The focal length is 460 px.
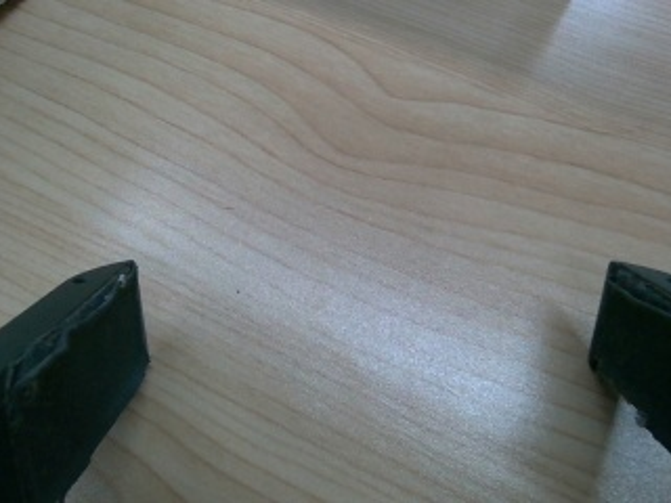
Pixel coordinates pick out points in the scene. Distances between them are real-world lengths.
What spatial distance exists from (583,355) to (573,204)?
1.52 inches

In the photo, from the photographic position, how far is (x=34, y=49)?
0.137 meters

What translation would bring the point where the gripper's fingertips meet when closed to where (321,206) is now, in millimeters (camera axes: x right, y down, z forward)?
(-10, -18, 1)

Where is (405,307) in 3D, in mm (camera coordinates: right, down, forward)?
(16, 12, 103)

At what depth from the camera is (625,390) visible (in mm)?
78

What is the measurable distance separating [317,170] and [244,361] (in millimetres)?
52

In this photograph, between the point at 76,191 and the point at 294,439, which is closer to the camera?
the point at 294,439

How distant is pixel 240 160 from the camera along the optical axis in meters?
0.120

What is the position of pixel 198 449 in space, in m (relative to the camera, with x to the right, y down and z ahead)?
(-0.027, 0.039, 0.089)

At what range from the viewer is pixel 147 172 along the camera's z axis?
0.118m

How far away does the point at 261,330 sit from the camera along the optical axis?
0.100m

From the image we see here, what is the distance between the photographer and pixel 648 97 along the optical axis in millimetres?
131

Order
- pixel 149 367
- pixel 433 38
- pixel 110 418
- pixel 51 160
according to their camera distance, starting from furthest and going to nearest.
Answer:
pixel 433 38, pixel 51 160, pixel 149 367, pixel 110 418

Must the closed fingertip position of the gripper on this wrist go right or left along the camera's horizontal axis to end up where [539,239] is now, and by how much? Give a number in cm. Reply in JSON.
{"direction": "right", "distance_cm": 4.3}

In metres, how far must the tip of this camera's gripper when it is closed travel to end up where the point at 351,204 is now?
0.019

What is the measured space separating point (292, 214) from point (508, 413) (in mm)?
65

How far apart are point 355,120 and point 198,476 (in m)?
0.094

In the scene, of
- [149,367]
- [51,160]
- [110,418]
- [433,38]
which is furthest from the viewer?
[433,38]

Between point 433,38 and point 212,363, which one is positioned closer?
point 212,363

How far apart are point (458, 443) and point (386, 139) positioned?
7.7 centimetres

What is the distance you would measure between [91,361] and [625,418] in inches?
3.95

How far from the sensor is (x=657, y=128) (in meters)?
0.126

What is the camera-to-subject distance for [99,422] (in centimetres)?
7.0

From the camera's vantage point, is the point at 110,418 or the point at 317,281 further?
the point at 317,281

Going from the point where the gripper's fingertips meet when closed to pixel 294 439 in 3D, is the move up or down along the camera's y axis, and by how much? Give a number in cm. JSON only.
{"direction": "down", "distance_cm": 3.1}

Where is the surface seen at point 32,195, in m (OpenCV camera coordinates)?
(-0.077, -0.014, 0.114)

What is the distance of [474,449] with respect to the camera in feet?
0.295
